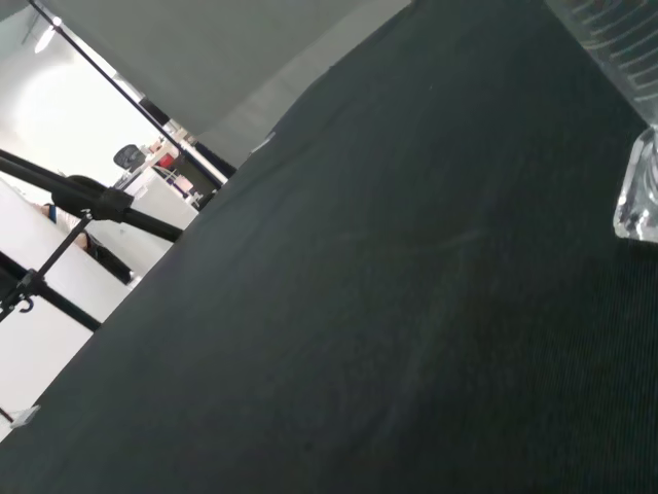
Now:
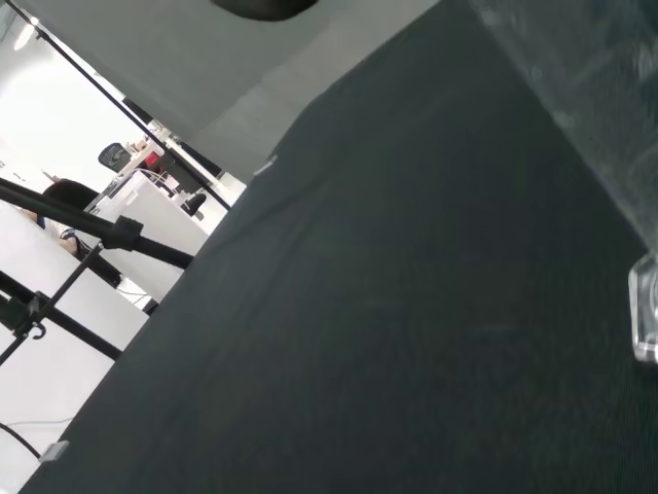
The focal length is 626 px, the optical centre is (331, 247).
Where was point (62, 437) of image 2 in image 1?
[35, 403]
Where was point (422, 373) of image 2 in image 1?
[385, 291]
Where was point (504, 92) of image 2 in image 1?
[500, 30]
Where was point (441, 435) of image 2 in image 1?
[397, 345]
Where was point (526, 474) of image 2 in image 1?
[484, 369]
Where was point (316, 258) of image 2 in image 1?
[297, 209]
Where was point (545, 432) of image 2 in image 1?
[508, 326]
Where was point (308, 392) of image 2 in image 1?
[271, 327]
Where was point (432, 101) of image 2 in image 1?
[428, 54]
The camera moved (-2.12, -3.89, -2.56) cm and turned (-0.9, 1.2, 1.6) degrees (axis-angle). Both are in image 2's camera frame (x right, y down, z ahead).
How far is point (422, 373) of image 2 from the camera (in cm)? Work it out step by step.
In image 1: (385, 291)
Lens distortion: small
With the camera's turn undone = (385, 291) rotated by (0.9, -1.2, -1.6) degrees = (373, 280)
Shift in y = 280 - 373 = -93 px
Pixels from centre = 280 - 247 = 33 px
Depth = (focal length * move down - pixels from centre * move ahead) / shift = (626 * (-3.89) - 33 * (-2.56)) / (-93) = (-2435.14 - (-84.48)) / (-93) = -2350.66 / (-93) = 25.3 cm
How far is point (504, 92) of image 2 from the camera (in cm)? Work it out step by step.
In image 1: (500, 30)
Lens distortion: small
With the camera's turn undone = (500, 30) rotated by (0.9, -1.2, -1.6) degrees = (481, 16)
Shift in y = 16 - 92 = -76 px
Pixels from centre = 16 - 247 = -231 px
Depth = (focal length * move down - pixels from centre * move ahead) / shift = (626 * (-3.89) - (-231) * (-2.56)) / (-76) = (-2435.14 - 591.36) / (-76) = -3026.5 / (-76) = 39.8 cm
